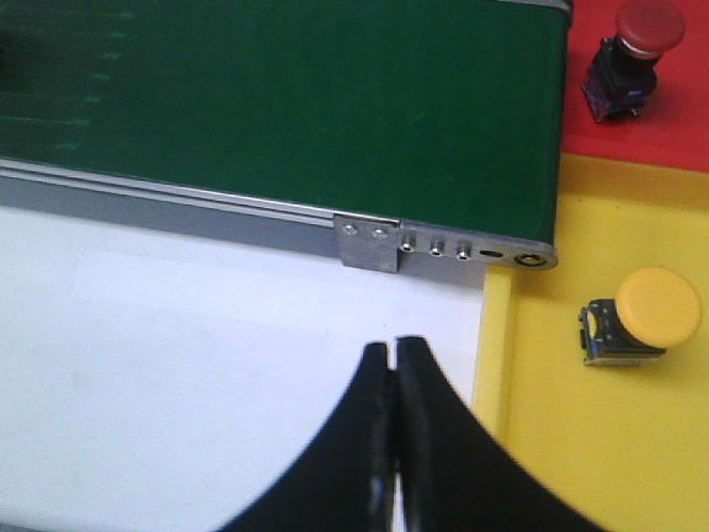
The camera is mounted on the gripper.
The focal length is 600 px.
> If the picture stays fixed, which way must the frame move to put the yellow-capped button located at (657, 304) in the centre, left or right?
Right.
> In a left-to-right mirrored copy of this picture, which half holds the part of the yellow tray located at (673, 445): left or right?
Left.
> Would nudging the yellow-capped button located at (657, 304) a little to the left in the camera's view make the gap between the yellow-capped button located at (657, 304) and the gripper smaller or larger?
Smaller.
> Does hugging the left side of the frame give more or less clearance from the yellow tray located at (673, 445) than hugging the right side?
More.
